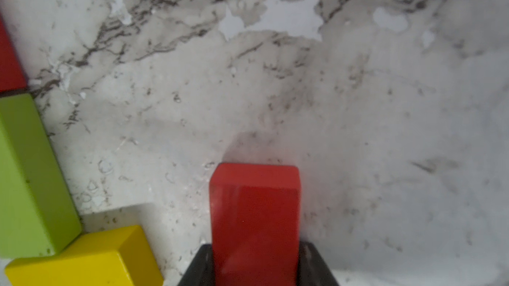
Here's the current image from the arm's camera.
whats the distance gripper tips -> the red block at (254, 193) Approx. 3.4 centimetres
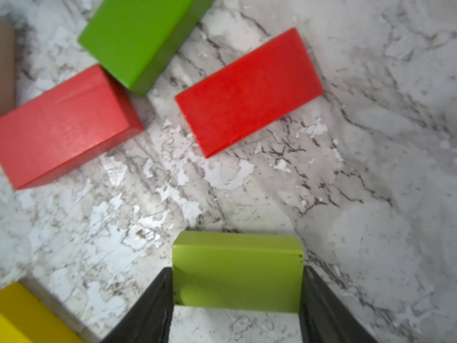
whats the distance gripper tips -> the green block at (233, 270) Approx. 1.1 centimetres
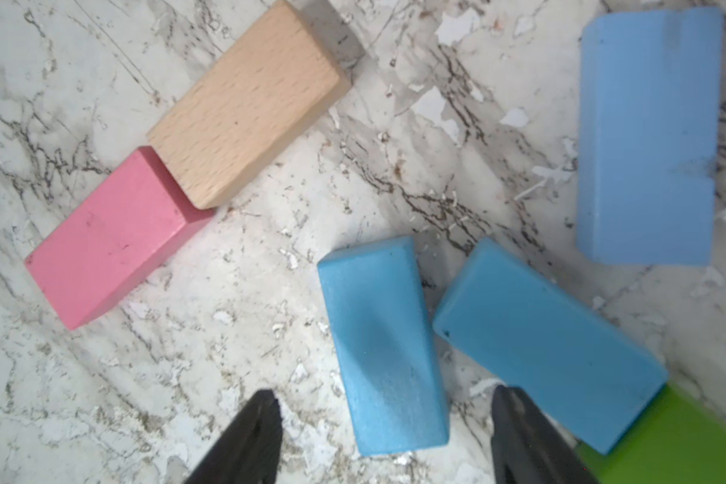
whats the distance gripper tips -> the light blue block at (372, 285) Approx. 3.4 centimetres
